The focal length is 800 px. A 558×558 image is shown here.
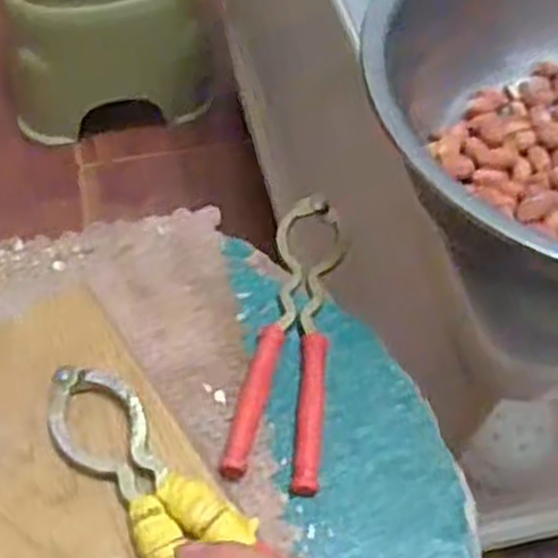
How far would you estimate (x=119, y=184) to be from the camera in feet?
3.412

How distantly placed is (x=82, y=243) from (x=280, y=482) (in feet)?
0.523

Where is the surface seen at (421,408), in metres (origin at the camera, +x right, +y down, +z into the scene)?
(0.065, 0.060, 0.373)

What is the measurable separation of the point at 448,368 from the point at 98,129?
531mm

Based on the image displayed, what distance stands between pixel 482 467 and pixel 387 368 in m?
0.461

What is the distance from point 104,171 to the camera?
103.2cm

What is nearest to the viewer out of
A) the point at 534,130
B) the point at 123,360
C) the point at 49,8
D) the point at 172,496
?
the point at 172,496

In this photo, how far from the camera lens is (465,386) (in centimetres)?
81.6

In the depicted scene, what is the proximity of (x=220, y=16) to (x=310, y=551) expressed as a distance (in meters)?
0.803

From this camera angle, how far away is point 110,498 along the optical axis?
32.7 centimetres

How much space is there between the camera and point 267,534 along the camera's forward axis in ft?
1.102

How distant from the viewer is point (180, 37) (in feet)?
3.324

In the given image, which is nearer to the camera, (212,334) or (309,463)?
(309,463)

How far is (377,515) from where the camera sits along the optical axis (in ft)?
1.139

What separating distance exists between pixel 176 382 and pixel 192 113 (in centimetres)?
72.5

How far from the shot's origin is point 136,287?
397mm

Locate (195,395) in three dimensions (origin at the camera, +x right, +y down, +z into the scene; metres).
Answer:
(-0.039, 0.054, 0.368)

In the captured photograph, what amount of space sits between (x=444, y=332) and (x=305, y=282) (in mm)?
440

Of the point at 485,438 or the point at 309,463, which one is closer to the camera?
the point at 309,463

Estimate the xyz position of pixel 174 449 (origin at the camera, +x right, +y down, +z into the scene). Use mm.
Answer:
(-45, 73, 339)

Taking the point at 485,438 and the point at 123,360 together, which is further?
the point at 485,438

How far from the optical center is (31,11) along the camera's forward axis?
95.5cm

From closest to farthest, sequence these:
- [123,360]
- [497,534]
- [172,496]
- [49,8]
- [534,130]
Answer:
1. [172,496]
2. [123,360]
3. [534,130]
4. [497,534]
5. [49,8]
